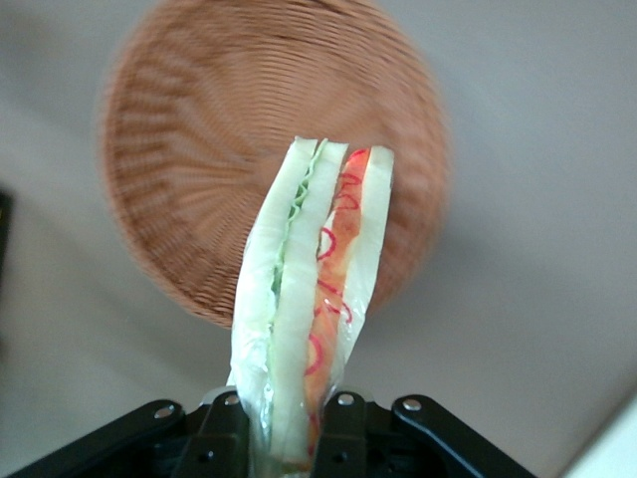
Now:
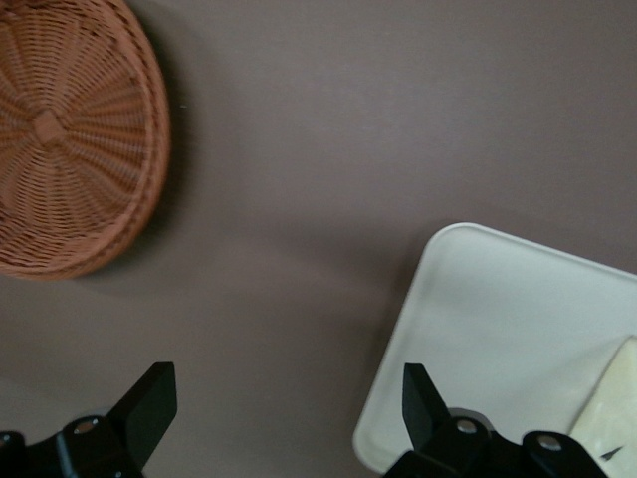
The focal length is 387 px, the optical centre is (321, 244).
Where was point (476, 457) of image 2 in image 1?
on the gripper
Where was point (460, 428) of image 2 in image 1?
on the gripper
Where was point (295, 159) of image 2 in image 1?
[547, 243]
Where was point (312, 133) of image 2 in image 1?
[575, 220]
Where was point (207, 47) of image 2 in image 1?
[476, 108]
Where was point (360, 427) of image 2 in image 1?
out of view
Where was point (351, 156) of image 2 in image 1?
[615, 251]
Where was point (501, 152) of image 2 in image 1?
out of view
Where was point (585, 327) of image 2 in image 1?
out of view
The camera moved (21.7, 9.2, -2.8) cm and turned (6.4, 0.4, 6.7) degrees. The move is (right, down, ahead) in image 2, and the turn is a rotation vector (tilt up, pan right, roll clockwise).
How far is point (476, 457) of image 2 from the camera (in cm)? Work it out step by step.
Match in image 1: it moves with the camera, so can't triangulate
Estimated depth ≈ 9.3 cm
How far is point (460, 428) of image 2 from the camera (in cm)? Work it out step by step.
Match in image 1: it moves with the camera, so can't triangulate
Estimated depth ≈ 10.2 cm
